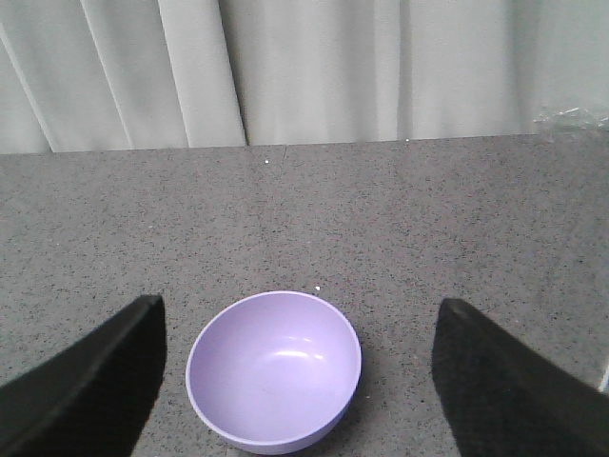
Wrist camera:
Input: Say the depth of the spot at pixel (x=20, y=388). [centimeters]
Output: 7.4 cm
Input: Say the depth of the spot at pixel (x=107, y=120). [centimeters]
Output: 75.6 cm
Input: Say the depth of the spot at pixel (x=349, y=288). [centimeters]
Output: 49.1 cm
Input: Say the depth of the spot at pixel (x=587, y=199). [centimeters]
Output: 57.5 cm
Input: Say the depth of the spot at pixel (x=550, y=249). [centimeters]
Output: 51.3 cm
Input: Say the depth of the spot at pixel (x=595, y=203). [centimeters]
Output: 56.9 cm
